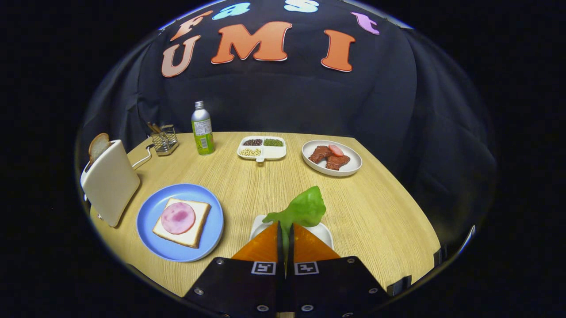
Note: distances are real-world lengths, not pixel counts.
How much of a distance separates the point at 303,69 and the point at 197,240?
29.64 inches

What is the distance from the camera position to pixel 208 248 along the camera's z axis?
17.3 centimetres

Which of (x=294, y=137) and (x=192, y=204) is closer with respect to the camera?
(x=192, y=204)

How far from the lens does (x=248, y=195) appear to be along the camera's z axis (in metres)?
0.311

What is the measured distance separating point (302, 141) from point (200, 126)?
1.308 ft

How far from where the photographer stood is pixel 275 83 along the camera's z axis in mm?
555

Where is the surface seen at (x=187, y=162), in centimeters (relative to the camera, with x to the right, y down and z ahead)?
(-31.9, -0.8, 38.9)

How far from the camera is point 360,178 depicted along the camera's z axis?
39.5 cm

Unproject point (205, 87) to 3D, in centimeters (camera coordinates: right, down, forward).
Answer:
(-40.6, -44.6, 53.7)

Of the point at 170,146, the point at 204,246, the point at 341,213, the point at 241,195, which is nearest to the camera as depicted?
the point at 204,246

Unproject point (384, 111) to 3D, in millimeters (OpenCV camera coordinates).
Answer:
(518, -326, 592)

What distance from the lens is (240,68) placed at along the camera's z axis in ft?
1.620

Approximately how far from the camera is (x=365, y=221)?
0.258 metres

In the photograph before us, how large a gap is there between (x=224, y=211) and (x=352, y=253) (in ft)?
0.861

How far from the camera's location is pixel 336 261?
0.063 meters

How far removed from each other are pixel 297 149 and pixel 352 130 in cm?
39.4

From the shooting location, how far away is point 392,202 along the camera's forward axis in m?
0.305

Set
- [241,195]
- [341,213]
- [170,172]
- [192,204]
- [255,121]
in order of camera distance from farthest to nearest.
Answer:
[255,121] > [170,172] > [241,195] > [341,213] > [192,204]

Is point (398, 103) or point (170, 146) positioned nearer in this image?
point (170, 146)

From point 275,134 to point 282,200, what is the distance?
16.37 inches

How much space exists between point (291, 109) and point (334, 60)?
36.1cm

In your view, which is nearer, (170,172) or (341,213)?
(341,213)

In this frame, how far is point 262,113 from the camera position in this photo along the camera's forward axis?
650 millimetres
